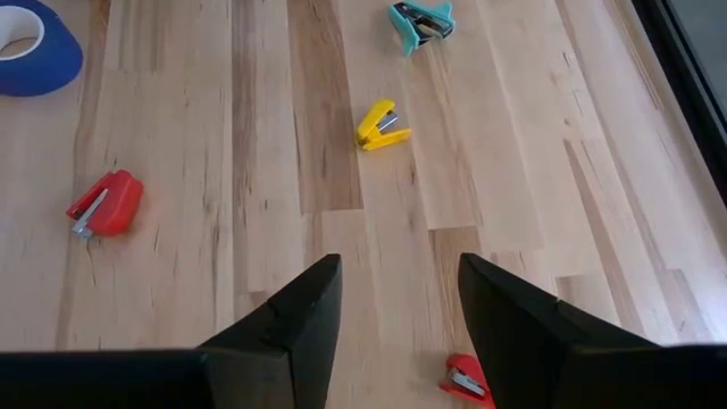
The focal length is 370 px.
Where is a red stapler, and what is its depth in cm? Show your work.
Pixel: (102, 211)
Edges: (89, 189), (126, 226)
Size in pixels = √((126 − 89)² + (226 − 189)²) = 52 px
Real size ≈ 3.0 cm
Depth = focal length × real size / size in pixels = 370 × 3.0 / 52 = 21.3 cm
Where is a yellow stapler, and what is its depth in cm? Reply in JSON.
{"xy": [382, 117], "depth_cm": 27.1}
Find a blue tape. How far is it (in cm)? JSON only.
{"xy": [41, 68], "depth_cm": 23.5}
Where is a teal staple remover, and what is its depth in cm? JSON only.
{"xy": [423, 23], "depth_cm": 31.5}
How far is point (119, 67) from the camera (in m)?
0.265
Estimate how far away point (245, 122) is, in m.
0.268
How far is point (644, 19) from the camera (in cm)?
38.1
